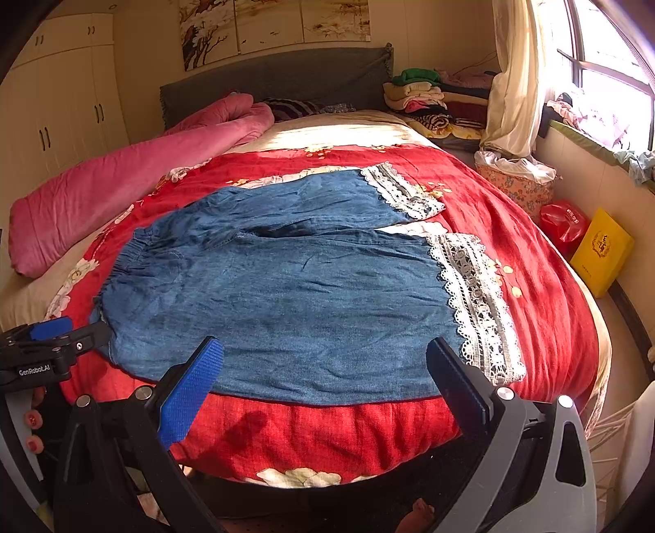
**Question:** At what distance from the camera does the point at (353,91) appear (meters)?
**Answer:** 1.691 m

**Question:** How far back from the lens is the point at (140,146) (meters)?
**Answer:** 0.602 m

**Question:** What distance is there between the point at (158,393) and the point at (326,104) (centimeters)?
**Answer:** 216.7 cm

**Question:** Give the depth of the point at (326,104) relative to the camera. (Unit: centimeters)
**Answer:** 173.2 cm

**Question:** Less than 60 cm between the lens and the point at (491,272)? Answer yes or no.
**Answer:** yes

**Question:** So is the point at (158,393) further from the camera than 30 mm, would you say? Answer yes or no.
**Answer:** yes

